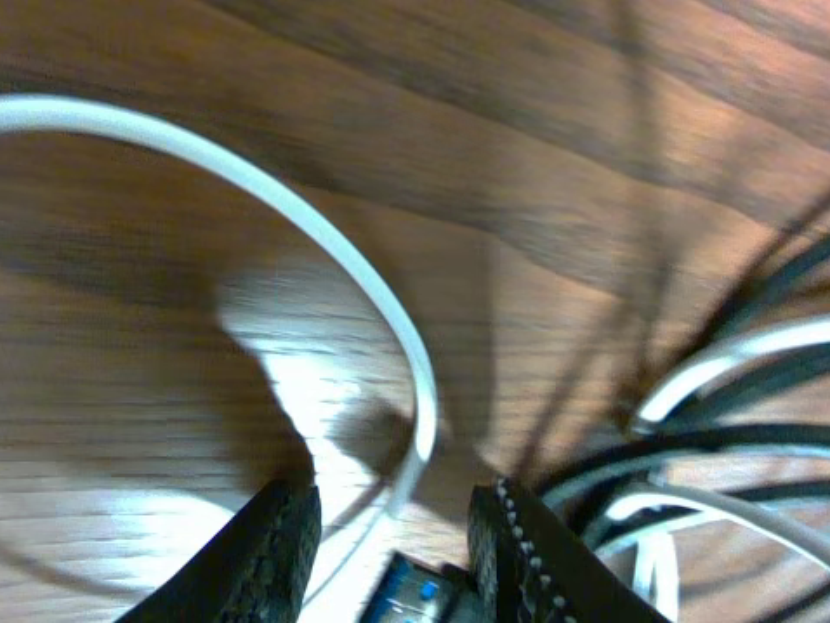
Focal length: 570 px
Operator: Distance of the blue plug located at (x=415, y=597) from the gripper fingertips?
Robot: 31 mm.
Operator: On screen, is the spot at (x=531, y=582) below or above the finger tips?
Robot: Below.
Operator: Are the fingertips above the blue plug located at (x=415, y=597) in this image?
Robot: Yes.
